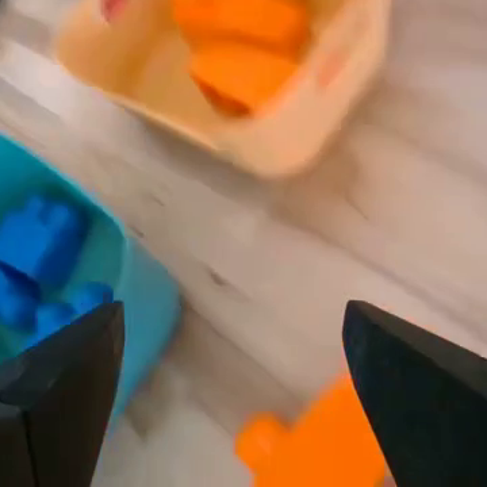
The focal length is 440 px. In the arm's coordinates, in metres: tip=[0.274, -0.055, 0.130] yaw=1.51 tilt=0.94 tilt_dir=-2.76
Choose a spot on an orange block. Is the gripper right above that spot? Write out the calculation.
Orange block: at (238, 72)
Spot straight below the gripper: (338, 379)
Error right in the image ~ -0.030 m
Error up in the image ~ 0.186 m
Image right, in the arm's axes = (cos(yaw), sin(yaw)) = (cos(1.51), sin(1.51)) = (0.061, 0.998)
Image up, in the arm's axes = (-sin(yaw), cos(yaw)) = (-0.998, 0.061)
Move = error right * image right + error up * image up = -0.030 * (0.061, 0.998) + 0.186 * (-0.998, 0.061) = (-0.187, -0.019) m
Goal = tip + move = (0.274, -0.055) + (-0.187, -0.019) = (0.087, -0.074) m
Distance to move = sqrt((-0.187)**2 + (-0.019)**2) = 0.188 m
Lined up (within 0.02 m)? 0.188 >= 0.02, so no
